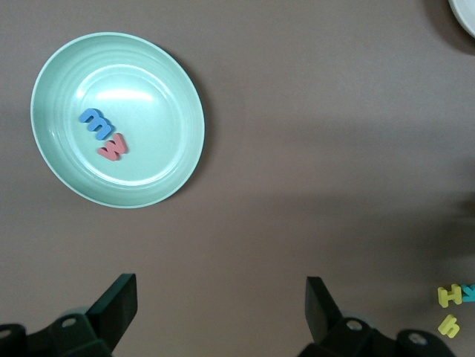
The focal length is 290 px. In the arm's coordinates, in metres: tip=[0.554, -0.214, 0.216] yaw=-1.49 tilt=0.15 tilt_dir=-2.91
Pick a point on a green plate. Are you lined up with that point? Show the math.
Green plate: pixel (117, 74)
Going straight down, the gripper lands at: (227, 189)
Error right in the picture ≈ -0.124 m
Error up in the picture ≈ 0.145 m
Picture right, in the arm's axes = (cos(yaw), sin(yaw)) = (cos(-1.49), sin(-1.49)) = (0.081, -0.997)
Picture up, in the arm's axes = (-sin(yaw), cos(yaw)) = (0.997, 0.081)
Move = error right × picture right + error up × picture up = -0.124 × (0.081, -0.997) + 0.145 × (0.997, 0.081) = (0.135, 0.135) m
Target = tip + move = (0.554, -0.214) + (0.135, 0.135) = (0.689, -0.079) m
Length of the move = √(0.135² + 0.135²) = 0.191 m
Lined up (within 0.02 m)? 0.191 ≥ 0.02, so no
